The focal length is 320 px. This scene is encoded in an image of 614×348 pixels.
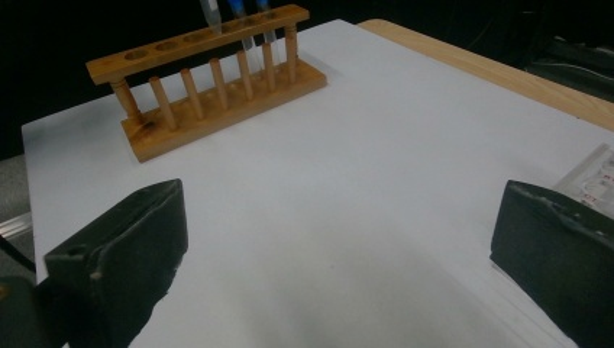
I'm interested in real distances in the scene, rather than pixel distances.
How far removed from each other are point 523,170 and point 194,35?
352 mm

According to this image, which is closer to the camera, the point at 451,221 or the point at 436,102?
the point at 451,221

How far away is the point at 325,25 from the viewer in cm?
55.5

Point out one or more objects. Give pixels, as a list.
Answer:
- wooden rack (210, 80)

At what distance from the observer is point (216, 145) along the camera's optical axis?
0.337 meters

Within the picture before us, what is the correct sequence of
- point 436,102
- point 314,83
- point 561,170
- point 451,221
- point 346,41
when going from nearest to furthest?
point 451,221 → point 561,170 → point 436,102 → point 314,83 → point 346,41

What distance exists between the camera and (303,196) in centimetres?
28.0

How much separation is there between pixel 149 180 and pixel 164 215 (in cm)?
25.8

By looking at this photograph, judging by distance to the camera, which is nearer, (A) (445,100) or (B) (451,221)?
(B) (451,221)

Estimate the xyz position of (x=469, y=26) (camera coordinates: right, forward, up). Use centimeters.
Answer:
(69.8, 133.4, 62.5)

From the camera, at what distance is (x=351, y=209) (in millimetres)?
266

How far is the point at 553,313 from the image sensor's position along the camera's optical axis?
0.230 ft

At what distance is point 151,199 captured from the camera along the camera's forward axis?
0.244ft

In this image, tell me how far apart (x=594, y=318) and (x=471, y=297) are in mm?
164

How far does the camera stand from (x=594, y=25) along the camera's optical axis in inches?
64.07

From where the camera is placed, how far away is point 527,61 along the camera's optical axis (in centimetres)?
143.2

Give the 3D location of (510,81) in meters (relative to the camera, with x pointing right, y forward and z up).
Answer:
(0.280, 0.429, 0.125)

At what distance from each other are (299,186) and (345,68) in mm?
226
